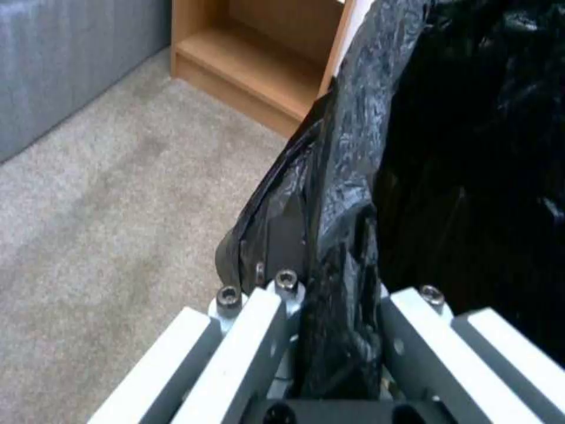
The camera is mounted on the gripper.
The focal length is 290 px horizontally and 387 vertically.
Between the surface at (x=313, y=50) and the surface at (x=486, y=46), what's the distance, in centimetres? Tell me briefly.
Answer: Just about 78.9 centimetres.
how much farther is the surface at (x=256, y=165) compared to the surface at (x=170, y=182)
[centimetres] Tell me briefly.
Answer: Roughly 9.7 centimetres farther from the camera.
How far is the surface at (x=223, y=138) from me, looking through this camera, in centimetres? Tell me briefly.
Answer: Around 66.2 centimetres.
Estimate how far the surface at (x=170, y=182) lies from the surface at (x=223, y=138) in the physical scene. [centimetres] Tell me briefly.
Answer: 16.2 centimetres
